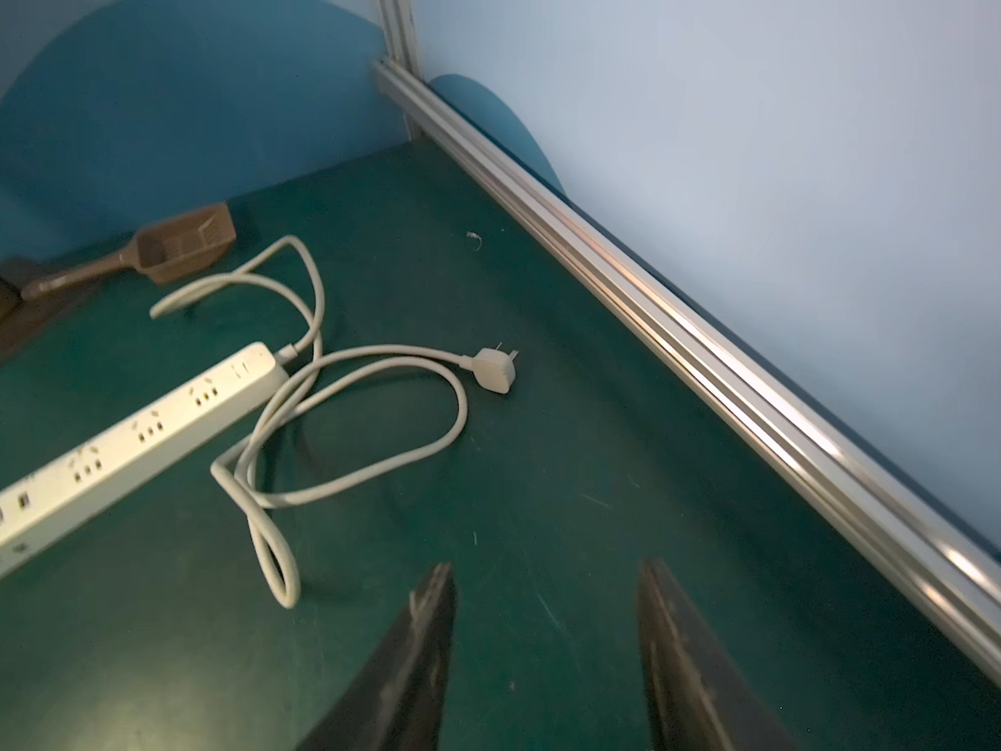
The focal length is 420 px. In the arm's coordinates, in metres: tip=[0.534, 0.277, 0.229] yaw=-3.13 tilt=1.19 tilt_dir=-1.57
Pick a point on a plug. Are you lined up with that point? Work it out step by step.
Plug: at (493, 368)
Spot straight below the gripper: (533, 697)
Offset right in the image ≈ -0.037 m
Offset up in the image ≈ 0.208 m
Image right, in the arm's axes = (cos(yaw), sin(yaw)) = (cos(-3.13), sin(-3.13)) = (-1.000, -0.012)
Image up, in the arm's axes = (-sin(yaw), cos(yaw)) = (0.012, -1.000)
Move = offset right × image right + offset up × image up = -0.037 × (-1.000, -0.012) + 0.208 × (0.012, -1.000) = (0.039, -0.208) m
Goal = tip + move = (0.534, 0.277) + (0.039, -0.208) = (0.573, 0.069) m
Distance to move = √(0.039² + (-0.208)²) = 0.212 m
Lined up (within 0.02 m)? 0.212 ≥ 0.02, so no
